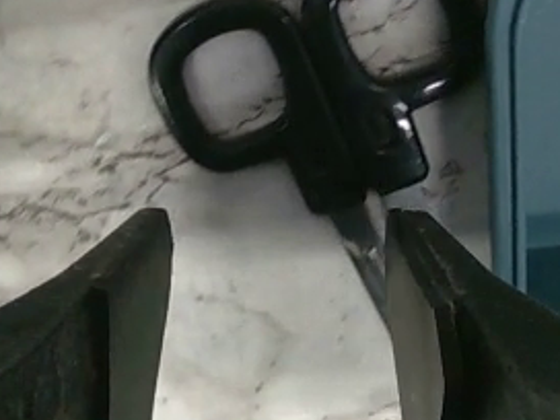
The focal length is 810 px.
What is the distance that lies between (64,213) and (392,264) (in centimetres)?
6.9

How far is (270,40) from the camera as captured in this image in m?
0.148

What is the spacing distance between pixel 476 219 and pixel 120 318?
85mm

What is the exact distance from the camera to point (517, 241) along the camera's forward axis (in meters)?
0.140

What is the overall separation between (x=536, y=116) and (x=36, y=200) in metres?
0.102

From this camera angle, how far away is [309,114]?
153 millimetres

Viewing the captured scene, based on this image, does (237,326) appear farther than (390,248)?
Yes

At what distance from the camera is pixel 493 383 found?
7.9cm

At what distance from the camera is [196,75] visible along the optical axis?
154 millimetres

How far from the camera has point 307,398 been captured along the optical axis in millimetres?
191

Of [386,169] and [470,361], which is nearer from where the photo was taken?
[470,361]

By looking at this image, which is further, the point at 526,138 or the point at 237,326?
the point at 237,326

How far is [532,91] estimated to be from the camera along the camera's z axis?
15.3 centimetres

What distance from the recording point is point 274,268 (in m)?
0.175

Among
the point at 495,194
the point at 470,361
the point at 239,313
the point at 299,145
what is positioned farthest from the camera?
the point at 239,313

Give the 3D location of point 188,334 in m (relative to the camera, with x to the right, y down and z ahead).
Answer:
(-0.020, 0.027, 0.183)

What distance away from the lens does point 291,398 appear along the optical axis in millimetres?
191

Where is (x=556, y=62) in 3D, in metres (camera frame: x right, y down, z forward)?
(0.053, -0.028, 0.150)

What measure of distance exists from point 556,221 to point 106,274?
0.098 m

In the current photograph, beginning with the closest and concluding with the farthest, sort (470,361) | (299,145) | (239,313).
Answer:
(470,361)
(299,145)
(239,313)

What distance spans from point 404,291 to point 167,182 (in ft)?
0.196

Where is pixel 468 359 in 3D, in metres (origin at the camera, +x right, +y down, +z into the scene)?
(0.020, 0.016, 0.088)

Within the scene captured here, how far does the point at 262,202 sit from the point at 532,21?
6.4 centimetres
